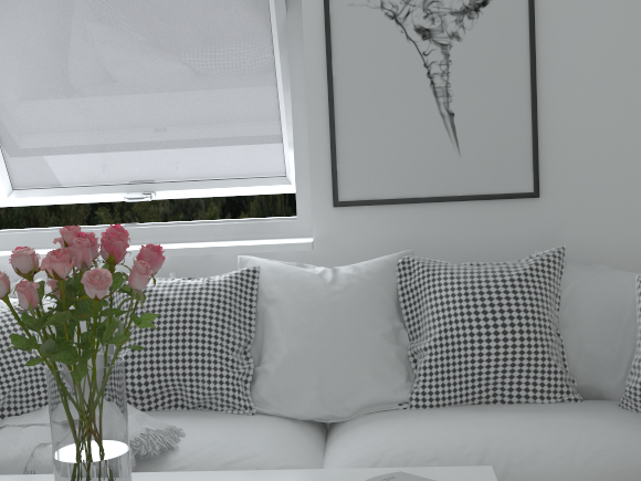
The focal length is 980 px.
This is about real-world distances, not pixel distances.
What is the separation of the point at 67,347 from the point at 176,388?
1.14m

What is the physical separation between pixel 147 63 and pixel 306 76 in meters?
0.68

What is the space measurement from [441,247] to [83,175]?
5.08ft

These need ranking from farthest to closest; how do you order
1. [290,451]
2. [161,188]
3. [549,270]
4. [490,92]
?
1. [161,188]
2. [490,92]
3. [549,270]
4. [290,451]

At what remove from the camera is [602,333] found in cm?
299

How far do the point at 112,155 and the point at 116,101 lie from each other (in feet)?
0.83

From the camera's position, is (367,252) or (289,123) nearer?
(367,252)

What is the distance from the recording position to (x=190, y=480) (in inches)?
86.7

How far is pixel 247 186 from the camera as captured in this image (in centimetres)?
403

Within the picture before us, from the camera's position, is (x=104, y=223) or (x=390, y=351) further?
(x=104, y=223)

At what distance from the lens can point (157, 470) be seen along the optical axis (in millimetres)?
2586

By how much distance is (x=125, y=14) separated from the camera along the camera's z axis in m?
3.64

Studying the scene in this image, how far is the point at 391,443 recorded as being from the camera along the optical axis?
8.68 ft

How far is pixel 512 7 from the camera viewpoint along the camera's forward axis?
3.41m

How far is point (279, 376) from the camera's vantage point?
118 inches

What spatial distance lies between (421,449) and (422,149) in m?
1.23

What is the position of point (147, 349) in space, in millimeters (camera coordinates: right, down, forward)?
(-542, 343, 3048)

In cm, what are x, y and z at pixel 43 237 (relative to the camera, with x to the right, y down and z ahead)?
(-106, -1, 372)

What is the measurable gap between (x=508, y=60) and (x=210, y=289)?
1304mm

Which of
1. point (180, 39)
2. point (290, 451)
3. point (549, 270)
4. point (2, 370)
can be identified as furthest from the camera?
point (180, 39)

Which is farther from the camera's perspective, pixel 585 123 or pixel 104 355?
pixel 585 123

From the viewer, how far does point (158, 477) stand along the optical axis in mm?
2233

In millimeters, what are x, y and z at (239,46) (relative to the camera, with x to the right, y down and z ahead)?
(-309, -733, 3709)
